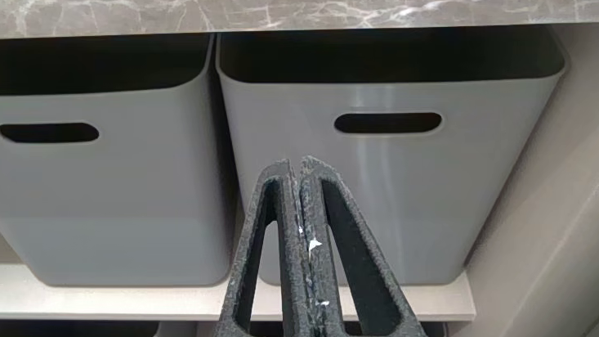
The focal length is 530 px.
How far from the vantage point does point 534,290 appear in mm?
455

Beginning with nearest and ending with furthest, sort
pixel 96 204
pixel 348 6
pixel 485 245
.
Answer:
pixel 348 6
pixel 96 204
pixel 485 245

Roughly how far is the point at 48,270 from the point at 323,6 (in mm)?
461

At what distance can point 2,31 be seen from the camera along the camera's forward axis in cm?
25.9

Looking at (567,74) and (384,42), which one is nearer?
(567,74)

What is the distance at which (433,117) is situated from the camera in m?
0.41

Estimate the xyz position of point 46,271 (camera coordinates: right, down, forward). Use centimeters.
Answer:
(-28.1, 11.5, 55.9)

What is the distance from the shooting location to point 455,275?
57.4 centimetres

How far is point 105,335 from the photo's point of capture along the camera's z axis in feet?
2.34

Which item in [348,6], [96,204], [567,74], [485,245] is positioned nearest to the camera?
[348,6]

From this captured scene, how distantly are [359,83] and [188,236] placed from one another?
24.1 cm

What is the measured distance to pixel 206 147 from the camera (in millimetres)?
427

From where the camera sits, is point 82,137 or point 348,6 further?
point 82,137

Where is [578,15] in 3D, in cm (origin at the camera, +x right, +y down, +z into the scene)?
(13.2, -7.3, 26.5)

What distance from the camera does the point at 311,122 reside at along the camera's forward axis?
0.40 metres

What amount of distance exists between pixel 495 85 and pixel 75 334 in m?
0.63

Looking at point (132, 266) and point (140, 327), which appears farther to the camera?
point (140, 327)

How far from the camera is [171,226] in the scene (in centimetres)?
49.4

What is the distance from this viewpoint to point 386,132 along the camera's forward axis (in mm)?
419

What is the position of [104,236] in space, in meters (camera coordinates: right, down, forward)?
(-0.194, 0.068, 0.506)

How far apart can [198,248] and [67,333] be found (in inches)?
12.82

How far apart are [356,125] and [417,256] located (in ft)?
0.62

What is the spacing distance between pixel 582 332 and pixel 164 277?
40.7 centimetres
